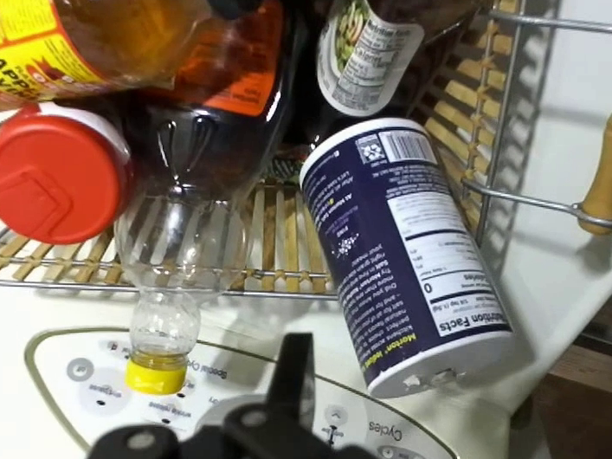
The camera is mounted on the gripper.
For a 40 mm opening, is the container at x=429, y=331 narrow enough?
1) No 2) Yes
1)
How far away does the container at x=429, y=331 sit from the point where this was shot?
1) 306 mm 2) 42 mm 3) 158 mm 4) 81 mm
1)
Compute the real length of the container at x=429, y=331.
1) 147 mm 2) 104 mm 3) 207 mm 4) 292 mm
1)
